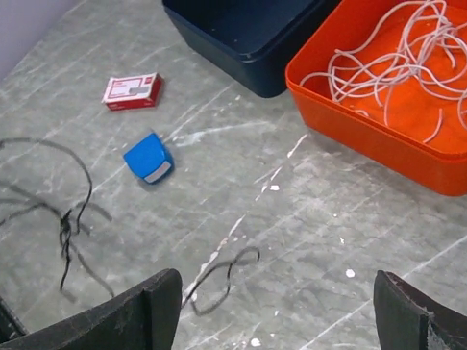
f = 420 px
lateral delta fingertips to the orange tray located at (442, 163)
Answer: 11.2 cm to the right.
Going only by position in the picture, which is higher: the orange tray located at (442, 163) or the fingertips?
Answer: The orange tray located at (442, 163).
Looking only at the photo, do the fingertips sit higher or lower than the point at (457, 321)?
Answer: Higher.
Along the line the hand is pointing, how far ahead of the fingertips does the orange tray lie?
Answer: 14.6 cm.
